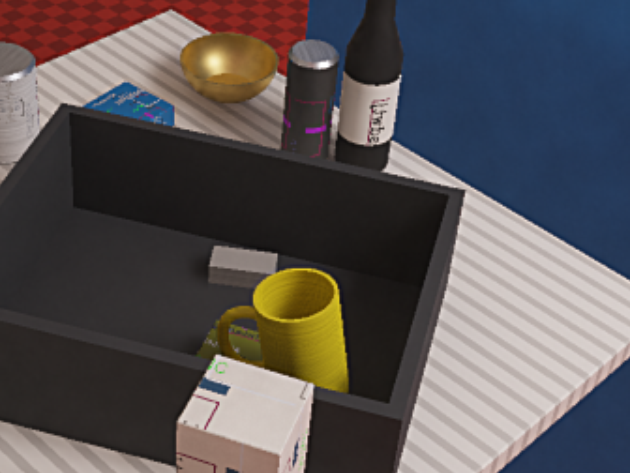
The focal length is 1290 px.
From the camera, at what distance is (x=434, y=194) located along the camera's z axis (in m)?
1.196

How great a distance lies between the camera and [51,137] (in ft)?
3.982

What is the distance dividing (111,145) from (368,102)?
274mm

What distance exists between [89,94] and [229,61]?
0.567ft

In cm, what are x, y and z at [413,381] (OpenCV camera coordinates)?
(7.6, 11.3, 101.1)

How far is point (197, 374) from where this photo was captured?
0.999 m

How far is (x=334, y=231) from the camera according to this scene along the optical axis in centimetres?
125.3

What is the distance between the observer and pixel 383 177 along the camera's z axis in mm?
1205

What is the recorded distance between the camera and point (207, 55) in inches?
60.04

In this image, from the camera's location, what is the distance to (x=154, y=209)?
1293mm

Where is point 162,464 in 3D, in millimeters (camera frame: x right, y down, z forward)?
(-127, 189, 1074)

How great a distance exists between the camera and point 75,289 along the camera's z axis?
48.20 inches

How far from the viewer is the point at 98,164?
127.6cm

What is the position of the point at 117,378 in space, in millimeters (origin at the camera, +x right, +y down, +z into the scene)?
(-157, 112, 1025)
